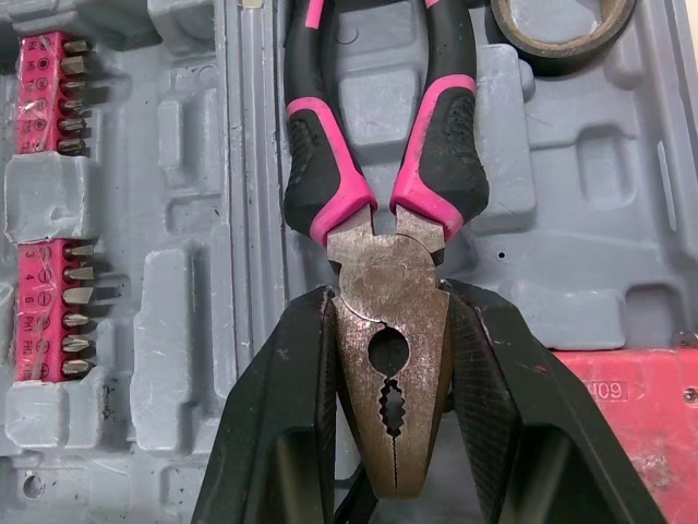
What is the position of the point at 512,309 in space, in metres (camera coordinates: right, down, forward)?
(0.030, 0.009, 0.078)

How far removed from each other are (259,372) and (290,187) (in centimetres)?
5.4

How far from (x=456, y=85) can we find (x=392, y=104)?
0.096 ft

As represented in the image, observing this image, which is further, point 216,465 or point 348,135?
point 348,135

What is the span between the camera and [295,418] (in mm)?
59

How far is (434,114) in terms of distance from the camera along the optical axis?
110 mm

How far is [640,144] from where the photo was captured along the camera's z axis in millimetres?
122

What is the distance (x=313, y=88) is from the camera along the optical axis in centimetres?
12.0

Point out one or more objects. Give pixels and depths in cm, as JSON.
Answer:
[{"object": "pliers", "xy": [442, 153], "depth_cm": 10.5}]

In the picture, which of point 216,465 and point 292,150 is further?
point 292,150

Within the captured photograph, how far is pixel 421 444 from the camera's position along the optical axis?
8.4 cm

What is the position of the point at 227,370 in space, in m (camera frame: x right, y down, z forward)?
(-0.038, 0.033, 0.128)

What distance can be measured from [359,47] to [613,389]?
128 mm

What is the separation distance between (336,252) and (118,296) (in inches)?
3.77

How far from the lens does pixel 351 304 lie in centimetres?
9.0

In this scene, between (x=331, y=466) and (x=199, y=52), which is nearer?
(x=331, y=466)

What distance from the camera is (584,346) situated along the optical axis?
4.52 inches

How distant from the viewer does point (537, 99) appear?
0.425 ft
